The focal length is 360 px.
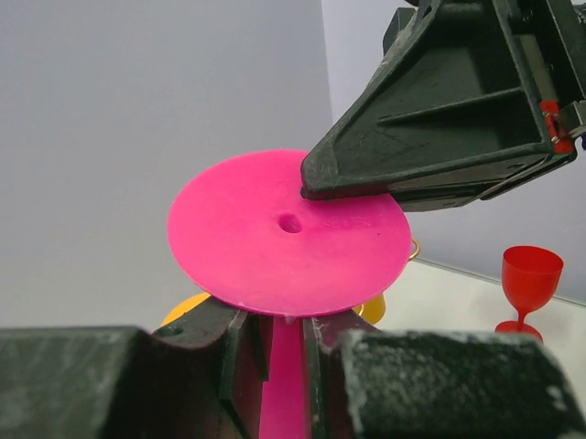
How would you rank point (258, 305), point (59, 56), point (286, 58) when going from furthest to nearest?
point (286, 58) > point (59, 56) > point (258, 305)

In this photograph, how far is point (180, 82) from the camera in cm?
62.2

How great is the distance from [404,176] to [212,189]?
64 mm

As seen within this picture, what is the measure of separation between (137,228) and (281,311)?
2.002ft

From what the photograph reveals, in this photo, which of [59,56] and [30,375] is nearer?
[30,375]

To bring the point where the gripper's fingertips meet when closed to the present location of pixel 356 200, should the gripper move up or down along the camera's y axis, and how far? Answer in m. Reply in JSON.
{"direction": "up", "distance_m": 0.024}

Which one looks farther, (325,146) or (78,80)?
(78,80)

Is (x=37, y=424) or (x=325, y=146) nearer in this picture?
(x=37, y=424)

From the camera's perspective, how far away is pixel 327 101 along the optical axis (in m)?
0.930

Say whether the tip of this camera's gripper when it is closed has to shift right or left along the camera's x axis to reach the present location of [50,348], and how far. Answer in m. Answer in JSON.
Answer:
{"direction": "left", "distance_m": 0.018}

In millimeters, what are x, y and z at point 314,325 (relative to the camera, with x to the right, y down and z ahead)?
(4, 23, 79)

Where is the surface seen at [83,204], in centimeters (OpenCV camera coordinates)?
(-33.3, -2.9, 55.5)

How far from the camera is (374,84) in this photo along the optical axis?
0.425 ft

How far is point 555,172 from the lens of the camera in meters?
0.674

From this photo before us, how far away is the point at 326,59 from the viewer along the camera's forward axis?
2.925 ft

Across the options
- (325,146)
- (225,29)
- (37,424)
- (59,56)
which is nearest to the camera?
(37,424)

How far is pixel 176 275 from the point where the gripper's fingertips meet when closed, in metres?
0.622

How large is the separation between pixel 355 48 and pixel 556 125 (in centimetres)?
80.1

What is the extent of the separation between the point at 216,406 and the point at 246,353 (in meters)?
0.019

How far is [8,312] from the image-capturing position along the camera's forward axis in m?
0.513

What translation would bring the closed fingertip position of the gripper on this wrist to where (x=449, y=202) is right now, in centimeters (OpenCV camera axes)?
(7.2, -2.5, 0.9)

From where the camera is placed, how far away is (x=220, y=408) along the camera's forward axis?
0.063m

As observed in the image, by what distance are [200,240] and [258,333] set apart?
3.1 centimetres

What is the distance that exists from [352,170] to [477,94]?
5.9 cm

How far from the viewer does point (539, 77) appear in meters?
0.127

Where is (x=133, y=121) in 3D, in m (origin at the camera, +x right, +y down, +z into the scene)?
(-0.266, -0.166, 0.579)

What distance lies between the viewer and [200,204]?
113 mm
